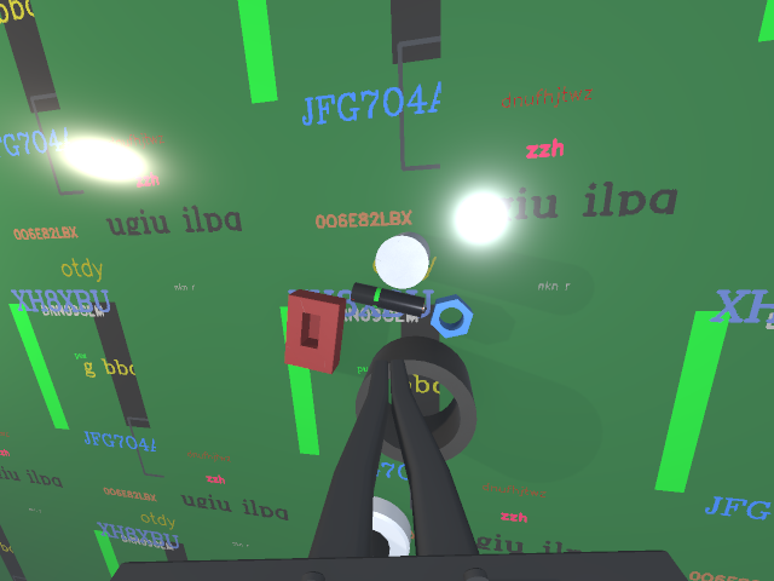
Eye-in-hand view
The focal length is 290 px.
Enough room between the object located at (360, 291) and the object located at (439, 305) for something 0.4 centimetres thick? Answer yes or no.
Yes.
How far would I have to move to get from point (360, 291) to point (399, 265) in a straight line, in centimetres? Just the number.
6.2
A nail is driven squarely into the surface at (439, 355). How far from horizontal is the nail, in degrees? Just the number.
0
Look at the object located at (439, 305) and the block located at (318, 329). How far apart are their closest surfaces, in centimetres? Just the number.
8.2
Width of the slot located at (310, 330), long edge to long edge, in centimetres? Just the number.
1.7
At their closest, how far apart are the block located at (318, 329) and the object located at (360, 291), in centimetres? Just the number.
0.8
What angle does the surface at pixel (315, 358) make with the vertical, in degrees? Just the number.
90
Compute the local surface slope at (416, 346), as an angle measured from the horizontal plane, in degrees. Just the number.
90
